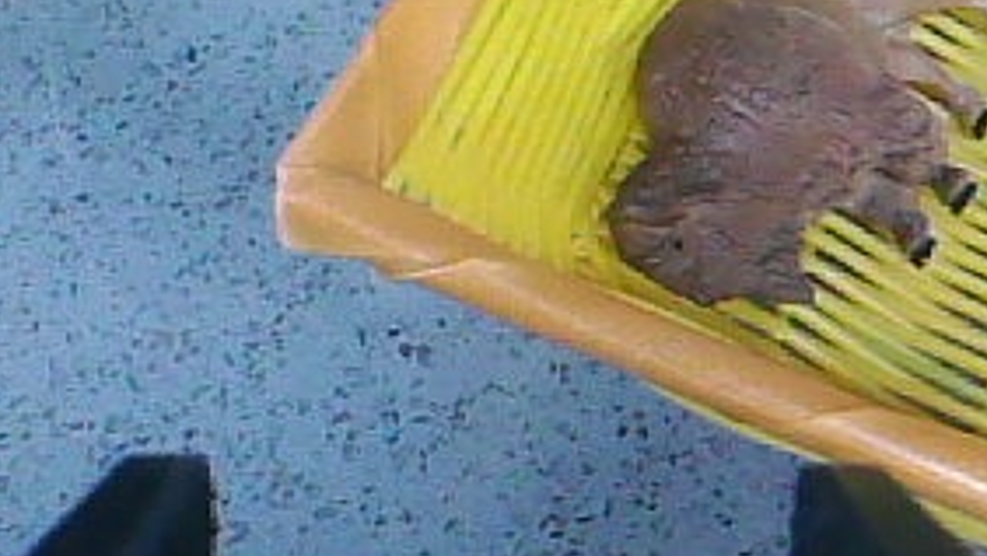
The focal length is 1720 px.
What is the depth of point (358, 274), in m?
0.32
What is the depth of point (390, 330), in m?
0.31
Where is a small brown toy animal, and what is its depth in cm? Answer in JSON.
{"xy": [789, 96], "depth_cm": 28.9}
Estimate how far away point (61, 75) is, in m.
0.35
